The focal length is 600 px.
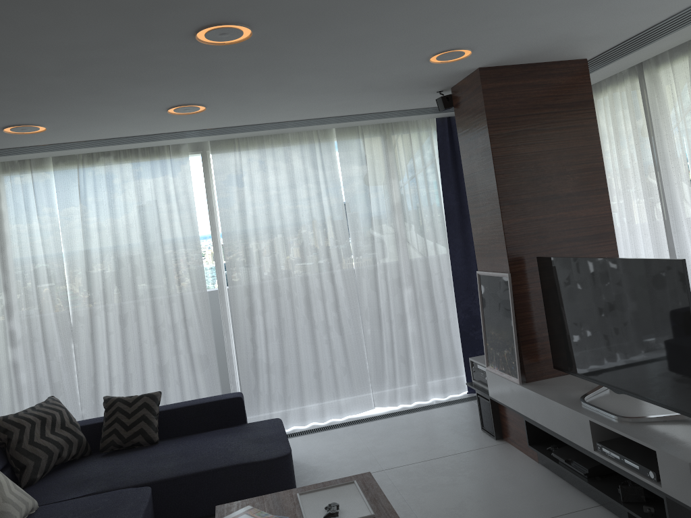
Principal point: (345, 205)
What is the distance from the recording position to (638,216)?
4832 millimetres

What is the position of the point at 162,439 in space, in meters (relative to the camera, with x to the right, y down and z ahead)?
(-1.34, 1.71, 4.35)

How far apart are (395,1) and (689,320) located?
6.10 ft

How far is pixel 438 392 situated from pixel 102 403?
9.47ft

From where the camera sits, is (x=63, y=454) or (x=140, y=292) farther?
(x=140, y=292)

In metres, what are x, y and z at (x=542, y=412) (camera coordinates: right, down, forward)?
(1.16, 1.21, 3.50)

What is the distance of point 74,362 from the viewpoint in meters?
4.87

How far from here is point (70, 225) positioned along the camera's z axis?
16.2ft

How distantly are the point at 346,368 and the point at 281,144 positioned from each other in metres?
2.06

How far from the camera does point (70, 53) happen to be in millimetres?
2636

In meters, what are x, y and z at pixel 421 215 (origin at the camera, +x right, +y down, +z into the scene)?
(0.69, 0.09, 5.45)

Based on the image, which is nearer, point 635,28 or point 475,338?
point 635,28

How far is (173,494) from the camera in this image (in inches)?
140

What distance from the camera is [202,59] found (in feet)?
9.73

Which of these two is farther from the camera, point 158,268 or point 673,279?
point 158,268

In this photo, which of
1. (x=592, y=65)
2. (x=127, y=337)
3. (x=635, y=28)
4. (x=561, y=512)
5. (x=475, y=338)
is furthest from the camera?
(x=475, y=338)

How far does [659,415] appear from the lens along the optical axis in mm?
2864

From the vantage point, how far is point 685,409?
104 inches

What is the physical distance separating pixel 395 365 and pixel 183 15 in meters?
3.83

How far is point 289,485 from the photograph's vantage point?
3.70m

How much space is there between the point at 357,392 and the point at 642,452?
2.80 m

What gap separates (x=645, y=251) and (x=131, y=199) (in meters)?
4.25

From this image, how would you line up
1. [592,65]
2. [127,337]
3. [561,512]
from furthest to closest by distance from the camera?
[127,337] → [592,65] → [561,512]
